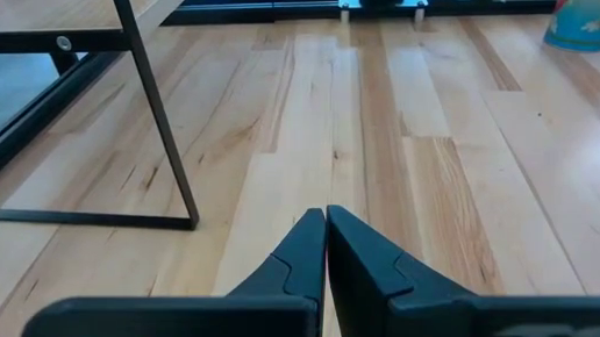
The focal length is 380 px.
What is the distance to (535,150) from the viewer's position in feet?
1.05

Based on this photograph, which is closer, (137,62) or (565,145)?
(137,62)

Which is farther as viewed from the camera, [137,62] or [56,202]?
[56,202]

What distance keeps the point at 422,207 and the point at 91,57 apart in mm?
437

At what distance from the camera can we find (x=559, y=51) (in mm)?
450

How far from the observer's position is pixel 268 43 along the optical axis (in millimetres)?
505

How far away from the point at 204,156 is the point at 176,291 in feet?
0.43

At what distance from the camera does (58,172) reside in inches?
12.62

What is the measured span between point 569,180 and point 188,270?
28.7cm

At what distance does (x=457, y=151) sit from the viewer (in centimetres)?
32.2

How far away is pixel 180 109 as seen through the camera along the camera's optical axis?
38.9 cm

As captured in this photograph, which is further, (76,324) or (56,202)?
(56,202)

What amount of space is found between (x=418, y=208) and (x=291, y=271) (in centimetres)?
22.7

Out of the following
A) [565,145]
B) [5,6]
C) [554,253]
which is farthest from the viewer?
[565,145]

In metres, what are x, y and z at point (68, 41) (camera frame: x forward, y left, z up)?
(0.178, 0.114, 0.063)

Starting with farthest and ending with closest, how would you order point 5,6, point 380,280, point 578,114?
1. point 578,114
2. point 5,6
3. point 380,280

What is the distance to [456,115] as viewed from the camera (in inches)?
14.22

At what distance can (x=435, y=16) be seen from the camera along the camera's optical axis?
1.790 ft

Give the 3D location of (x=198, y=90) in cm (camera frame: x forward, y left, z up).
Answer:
(41.7, 11.5, 8.8)

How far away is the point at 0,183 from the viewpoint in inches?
12.30

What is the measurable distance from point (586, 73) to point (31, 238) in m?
0.55

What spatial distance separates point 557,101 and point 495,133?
0.09m

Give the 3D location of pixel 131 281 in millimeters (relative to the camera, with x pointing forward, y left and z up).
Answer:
(239, 108, -73)
